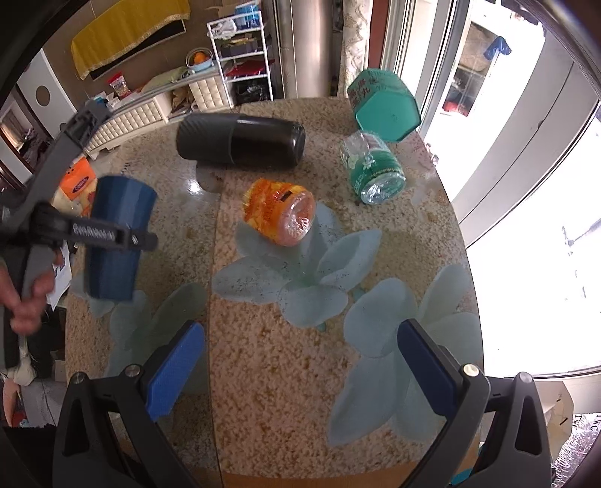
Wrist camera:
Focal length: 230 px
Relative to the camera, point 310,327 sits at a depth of 9 in.
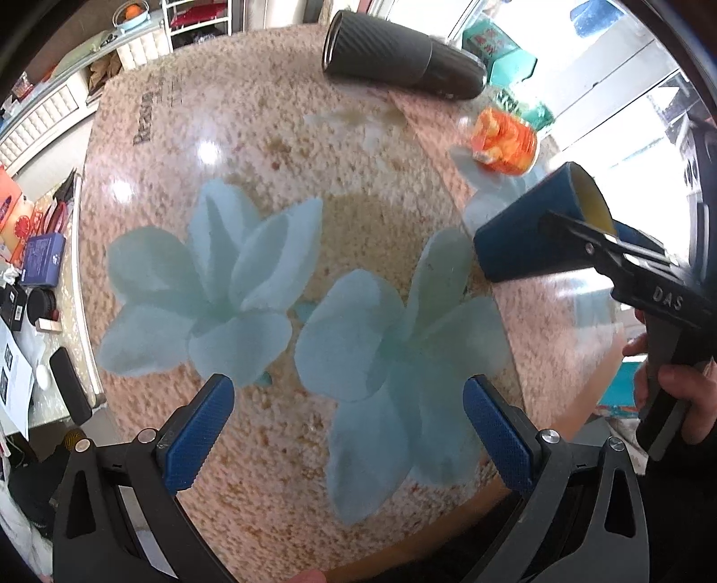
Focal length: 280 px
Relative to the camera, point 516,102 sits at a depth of 9 in.
